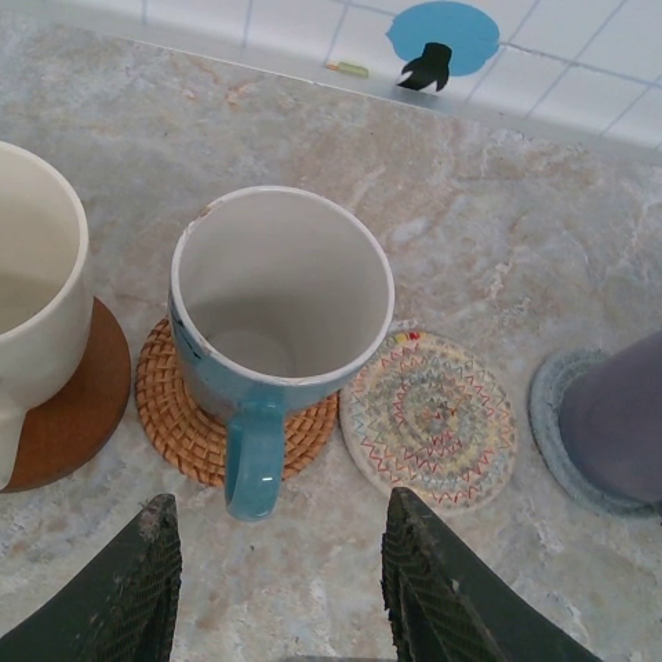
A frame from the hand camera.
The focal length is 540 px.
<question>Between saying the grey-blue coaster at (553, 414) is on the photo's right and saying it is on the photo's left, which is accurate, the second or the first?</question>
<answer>the first</answer>
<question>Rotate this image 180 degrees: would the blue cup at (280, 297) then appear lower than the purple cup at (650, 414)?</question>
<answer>yes</answer>
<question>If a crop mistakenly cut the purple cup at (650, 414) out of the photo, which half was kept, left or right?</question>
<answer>left</answer>
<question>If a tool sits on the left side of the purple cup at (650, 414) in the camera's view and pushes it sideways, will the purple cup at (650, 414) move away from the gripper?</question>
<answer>yes</answer>
